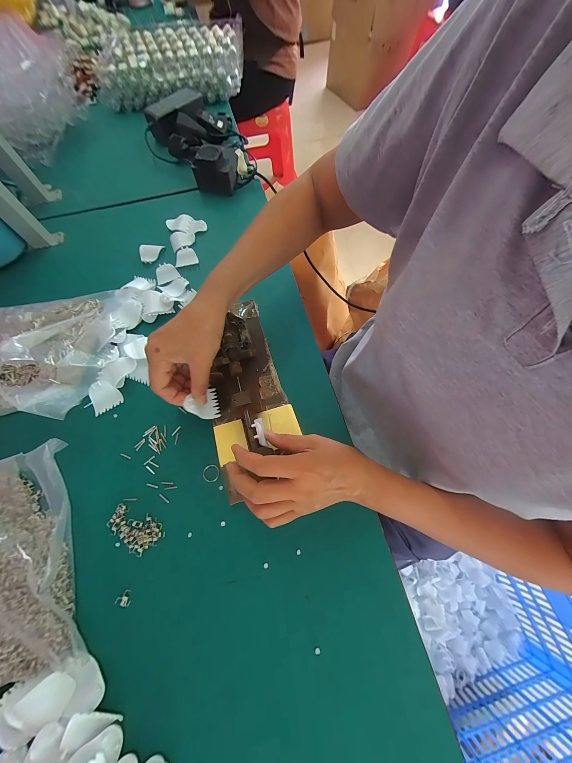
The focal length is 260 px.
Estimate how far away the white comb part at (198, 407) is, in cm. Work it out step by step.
Opposite edges: (182, 406), (219, 406)
Real size ≈ 4.8 cm
Size in the image = 219 − 182 = 37 px
Distance from the camera = focal length × real size ÷ size in the image = 260 × 4.8 ÷ 37 = 33.7 cm
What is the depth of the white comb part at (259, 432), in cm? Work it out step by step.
Opposite edges: (257, 417), (266, 448)
Real size ≈ 3.6 cm
Size in the image = √((266 − 257)² + (448 − 417)²) = 32 px
Distance from the camera = focal length × real size ÷ size in the image = 260 × 3.6 ÷ 32 = 29.2 cm
